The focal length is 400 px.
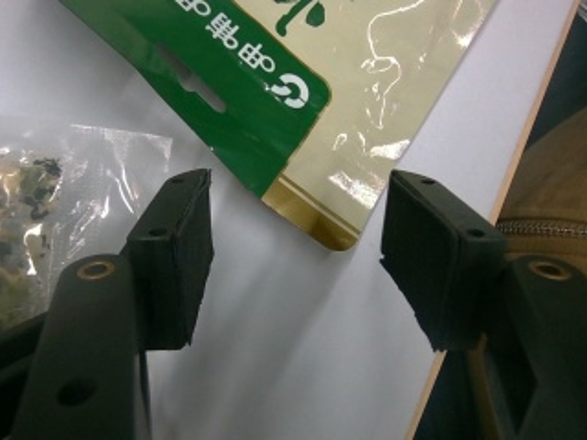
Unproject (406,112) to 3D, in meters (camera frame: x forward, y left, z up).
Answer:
(0.138, -0.038, 0.037)

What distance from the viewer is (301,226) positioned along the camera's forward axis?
0.388 ft

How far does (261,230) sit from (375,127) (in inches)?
2.06

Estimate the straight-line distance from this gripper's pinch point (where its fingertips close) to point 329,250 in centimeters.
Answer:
2.5

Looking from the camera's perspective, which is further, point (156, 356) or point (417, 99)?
point (417, 99)

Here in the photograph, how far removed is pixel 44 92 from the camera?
10.6 cm

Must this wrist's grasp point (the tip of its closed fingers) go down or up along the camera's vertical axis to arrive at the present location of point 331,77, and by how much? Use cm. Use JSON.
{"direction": "up", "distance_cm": 4.2}

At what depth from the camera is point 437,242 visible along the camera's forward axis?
0.084m

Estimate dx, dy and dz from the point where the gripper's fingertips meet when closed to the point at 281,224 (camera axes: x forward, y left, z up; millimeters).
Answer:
(13, 3, -6)

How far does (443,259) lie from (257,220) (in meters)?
0.055

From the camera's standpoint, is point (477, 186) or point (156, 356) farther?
point (477, 186)

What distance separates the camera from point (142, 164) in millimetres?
110

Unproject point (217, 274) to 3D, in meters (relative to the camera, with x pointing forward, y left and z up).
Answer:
(0.113, 0.022, -0.015)

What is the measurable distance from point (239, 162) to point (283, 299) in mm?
42

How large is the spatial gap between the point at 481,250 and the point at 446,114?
81mm

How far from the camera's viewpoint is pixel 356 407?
12.0 cm

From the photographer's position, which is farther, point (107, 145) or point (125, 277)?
point (107, 145)

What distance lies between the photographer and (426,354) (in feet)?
0.425

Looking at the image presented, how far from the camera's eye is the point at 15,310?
0.285ft

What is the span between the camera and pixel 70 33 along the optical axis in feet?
0.362

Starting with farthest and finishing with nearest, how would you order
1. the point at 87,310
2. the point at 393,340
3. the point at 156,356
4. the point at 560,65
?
1. the point at 560,65
2. the point at 393,340
3. the point at 156,356
4. the point at 87,310

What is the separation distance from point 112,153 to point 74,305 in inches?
2.29

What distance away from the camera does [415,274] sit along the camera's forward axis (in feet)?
0.309

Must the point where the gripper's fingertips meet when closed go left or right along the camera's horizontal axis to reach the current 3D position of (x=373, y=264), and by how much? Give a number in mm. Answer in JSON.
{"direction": "right", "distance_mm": 26}

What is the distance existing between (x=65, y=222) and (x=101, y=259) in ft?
0.109

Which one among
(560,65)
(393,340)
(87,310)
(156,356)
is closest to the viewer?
(87,310)

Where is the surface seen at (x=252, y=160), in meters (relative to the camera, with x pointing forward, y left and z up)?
(0.115, 0.012, 0.017)
